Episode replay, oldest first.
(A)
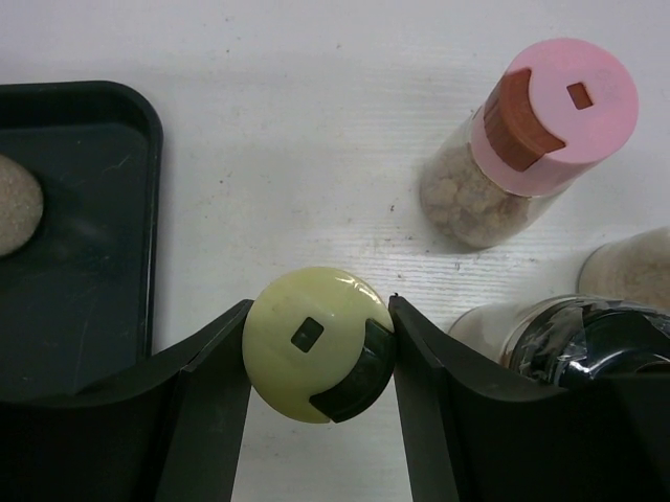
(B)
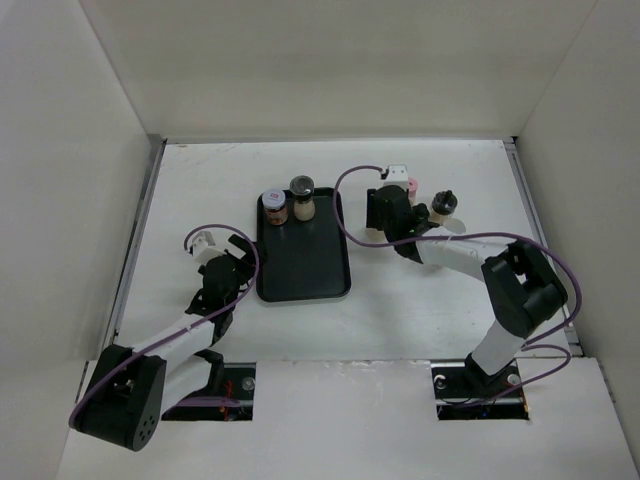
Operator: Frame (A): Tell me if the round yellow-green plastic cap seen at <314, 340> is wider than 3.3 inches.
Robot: no
